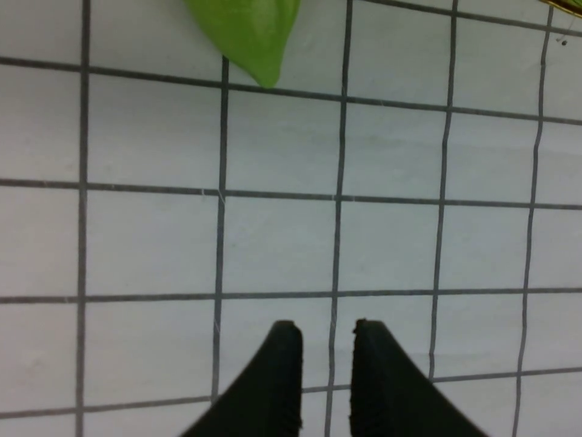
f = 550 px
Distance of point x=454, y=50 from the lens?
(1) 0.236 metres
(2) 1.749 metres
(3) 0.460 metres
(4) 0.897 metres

(1)

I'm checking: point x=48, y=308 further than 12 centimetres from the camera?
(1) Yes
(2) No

(1)

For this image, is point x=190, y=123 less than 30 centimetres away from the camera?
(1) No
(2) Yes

(2)

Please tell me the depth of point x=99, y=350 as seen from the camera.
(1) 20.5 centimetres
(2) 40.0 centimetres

(1)

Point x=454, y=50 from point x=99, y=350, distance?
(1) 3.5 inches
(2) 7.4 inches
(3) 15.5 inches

(2)

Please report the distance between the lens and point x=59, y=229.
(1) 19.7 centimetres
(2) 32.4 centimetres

(1)

